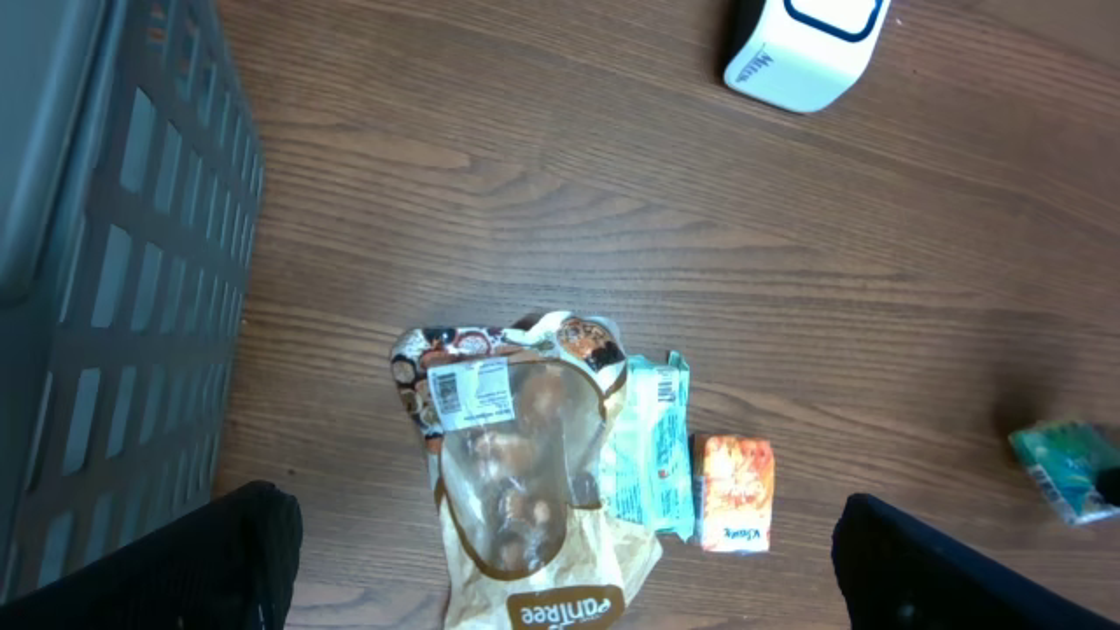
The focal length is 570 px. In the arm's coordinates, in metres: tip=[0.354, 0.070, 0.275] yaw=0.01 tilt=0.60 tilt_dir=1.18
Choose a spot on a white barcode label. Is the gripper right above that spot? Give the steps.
White barcode label: at (468, 385)
Going straight down, the gripper lands at: (450, 410)
Error right in the image ≈ 0.010 m
Error up in the image ≈ 0.015 m
Image right, in the arm's axes = (cos(yaw), sin(yaw)) = (cos(0.01), sin(0.01)) = (1.000, 0.010)
Image up, in the arm's axes = (-sin(yaw), cos(yaw)) = (-0.010, 1.000)
Move = error right × image right + error up × image up = 0.010 × (1.000, 0.010) + 0.015 × (-0.010, 1.000) = (0.010, 0.015) m
Target = tip + move = (0.354, 0.070) + (0.010, 0.015) = (0.364, 0.085) m
Length of the move = √(0.010² + 0.015²) = 0.018 m
Lined up (within 0.02 m)? 0.018 < 0.02, so yes
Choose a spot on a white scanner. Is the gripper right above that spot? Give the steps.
White scanner: at (802, 46)
Going straight down, the gripper lands at: (450, 410)
Error right in the image ≈ 0.224 m
Error up in the image ≈ 0.245 m
Image right, in the arm's axes = (cos(yaw), sin(yaw)) = (cos(0.01), sin(0.01)) = (1.000, 0.010)
Image up, in the arm's axes = (-sin(yaw), cos(yaw)) = (-0.010, 1.000)
Move = error right × image right + error up × image up = 0.224 × (1.000, 0.010) + 0.245 × (-0.010, 1.000) = (0.222, 0.247) m
Target = tip + move = (0.354, 0.070) + (0.222, 0.247) = (0.576, 0.317) m
Length of the move = √(0.222² + 0.247²) = 0.332 m
Lined up (within 0.02 m)? 0.332 ≥ 0.02, so no
